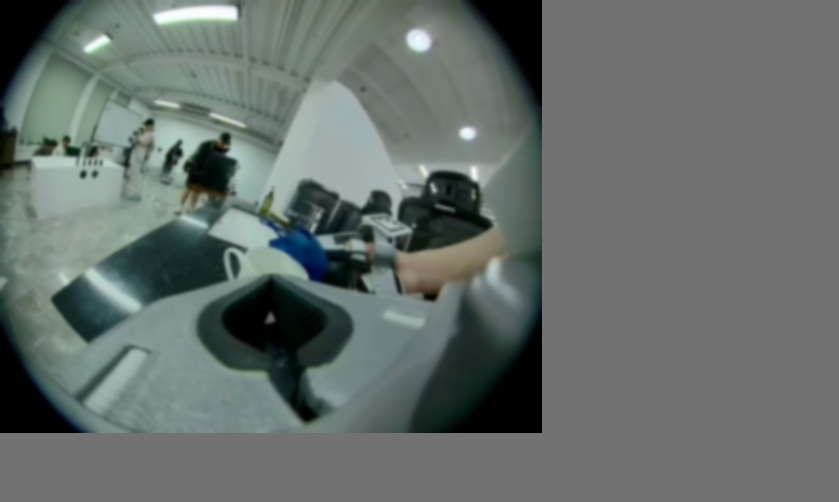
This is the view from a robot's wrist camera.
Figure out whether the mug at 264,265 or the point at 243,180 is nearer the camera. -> the mug at 264,265
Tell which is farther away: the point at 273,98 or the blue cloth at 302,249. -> the point at 273,98
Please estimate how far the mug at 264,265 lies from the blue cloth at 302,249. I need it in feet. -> about 0.2 ft
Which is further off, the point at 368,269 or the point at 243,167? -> the point at 243,167
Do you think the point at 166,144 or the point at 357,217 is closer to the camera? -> the point at 357,217
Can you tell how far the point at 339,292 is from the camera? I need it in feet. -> about 0.2 ft
